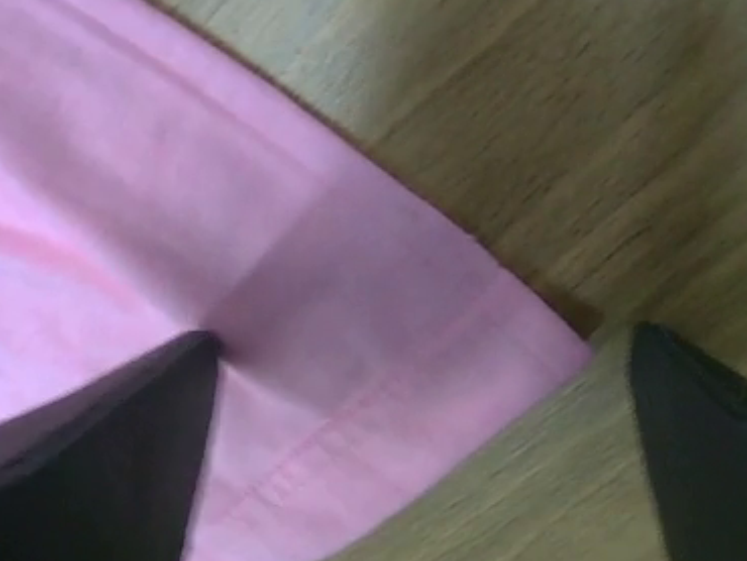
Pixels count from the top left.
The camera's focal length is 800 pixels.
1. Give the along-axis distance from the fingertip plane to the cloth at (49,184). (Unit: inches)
1.2
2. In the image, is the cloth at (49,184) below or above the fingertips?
above
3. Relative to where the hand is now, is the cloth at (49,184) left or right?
left
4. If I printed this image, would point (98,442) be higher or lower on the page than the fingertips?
lower
